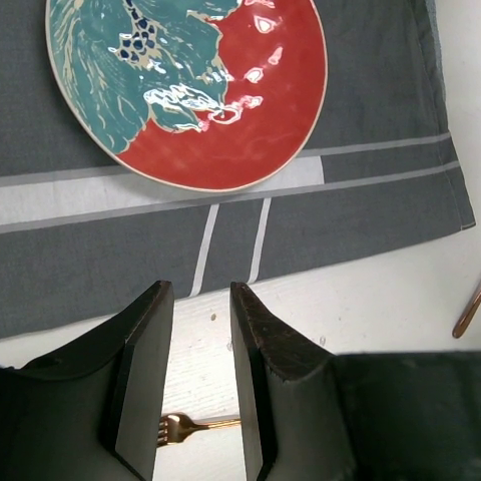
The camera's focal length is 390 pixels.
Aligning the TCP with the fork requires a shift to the left.
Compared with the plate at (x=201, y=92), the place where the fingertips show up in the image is lower.
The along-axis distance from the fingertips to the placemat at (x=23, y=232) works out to 4 inches.
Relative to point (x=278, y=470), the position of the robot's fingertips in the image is higher.
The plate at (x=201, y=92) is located 8 inches from the end effector's fingertips.
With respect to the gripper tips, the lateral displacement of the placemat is 5 inches to the left.
